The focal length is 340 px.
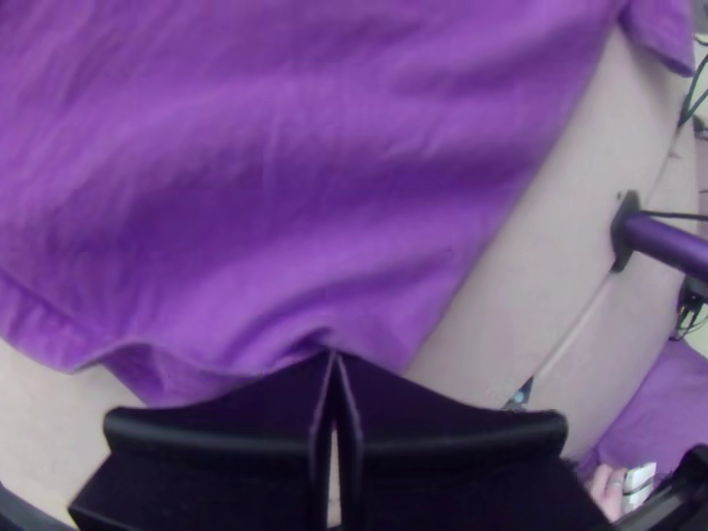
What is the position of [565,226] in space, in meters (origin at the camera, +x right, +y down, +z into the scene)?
(0.124, -0.023, 0.169)

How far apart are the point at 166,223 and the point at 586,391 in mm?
368

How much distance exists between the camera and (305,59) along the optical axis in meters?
0.10

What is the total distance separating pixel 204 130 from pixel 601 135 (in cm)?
21.6

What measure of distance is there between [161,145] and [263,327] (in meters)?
0.07

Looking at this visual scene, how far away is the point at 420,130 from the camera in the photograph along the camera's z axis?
0.374 ft

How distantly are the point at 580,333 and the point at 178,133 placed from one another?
0.909 feet

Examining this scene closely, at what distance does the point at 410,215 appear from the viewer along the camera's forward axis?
129 mm

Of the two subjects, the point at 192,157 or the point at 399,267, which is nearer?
the point at 192,157

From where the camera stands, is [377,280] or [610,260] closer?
[377,280]

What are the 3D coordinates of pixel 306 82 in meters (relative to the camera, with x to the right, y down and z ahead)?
(-0.015, -0.061, 0.100)

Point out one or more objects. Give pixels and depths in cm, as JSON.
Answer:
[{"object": "t-shirt", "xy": [279, 197], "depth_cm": 10.8}]

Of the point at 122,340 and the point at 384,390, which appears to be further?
the point at 122,340

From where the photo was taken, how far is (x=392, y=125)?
0.363 ft

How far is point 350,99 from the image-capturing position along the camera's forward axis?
0.346ft

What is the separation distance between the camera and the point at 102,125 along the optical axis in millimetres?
78

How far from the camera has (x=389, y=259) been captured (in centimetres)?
12.6

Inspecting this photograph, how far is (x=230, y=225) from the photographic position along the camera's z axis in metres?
0.10
